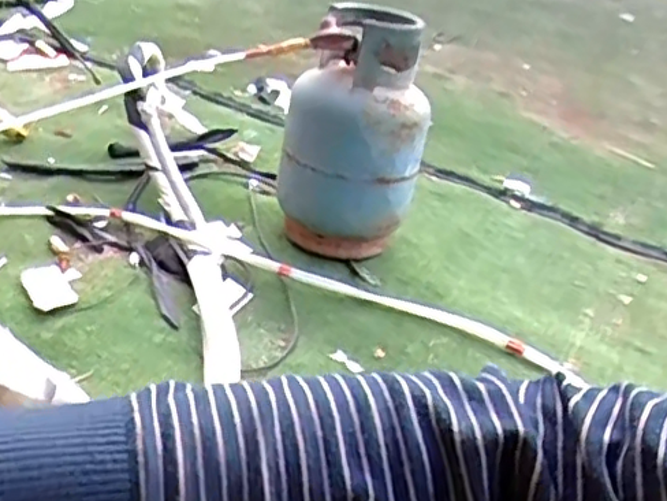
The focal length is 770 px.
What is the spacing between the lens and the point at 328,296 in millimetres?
1292

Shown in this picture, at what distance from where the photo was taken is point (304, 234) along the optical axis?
1.42 meters

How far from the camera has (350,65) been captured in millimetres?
1306

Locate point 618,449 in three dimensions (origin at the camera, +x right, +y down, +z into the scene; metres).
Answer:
(0.102, 0.071, 0.280)

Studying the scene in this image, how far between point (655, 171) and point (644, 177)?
46 millimetres

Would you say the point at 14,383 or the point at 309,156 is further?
the point at 309,156

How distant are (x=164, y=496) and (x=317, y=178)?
1.09m

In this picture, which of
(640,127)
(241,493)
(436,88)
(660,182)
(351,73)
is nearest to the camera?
(241,493)

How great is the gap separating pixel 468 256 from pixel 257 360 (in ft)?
1.62

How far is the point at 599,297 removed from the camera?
4.817 ft

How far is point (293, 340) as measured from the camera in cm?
123.0

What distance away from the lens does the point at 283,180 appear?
1.39m

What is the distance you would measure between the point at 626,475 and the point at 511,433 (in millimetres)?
40

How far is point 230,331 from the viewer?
1.23 meters

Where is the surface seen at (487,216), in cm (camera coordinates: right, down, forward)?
(32.8, -7.2, 165.5)

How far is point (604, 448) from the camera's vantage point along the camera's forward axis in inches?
10.97

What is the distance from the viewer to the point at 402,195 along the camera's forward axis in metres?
1.31

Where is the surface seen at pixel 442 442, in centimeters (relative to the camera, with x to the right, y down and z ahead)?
(4.0, 7.1, 28.9)

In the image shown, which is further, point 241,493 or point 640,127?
point 640,127

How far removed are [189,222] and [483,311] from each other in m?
0.56

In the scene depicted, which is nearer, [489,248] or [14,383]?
[14,383]

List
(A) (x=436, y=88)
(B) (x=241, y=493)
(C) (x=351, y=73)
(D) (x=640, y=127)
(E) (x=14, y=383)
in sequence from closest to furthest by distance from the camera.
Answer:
(B) (x=241, y=493) < (E) (x=14, y=383) < (C) (x=351, y=73) < (D) (x=640, y=127) < (A) (x=436, y=88)

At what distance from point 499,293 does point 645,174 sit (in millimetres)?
827
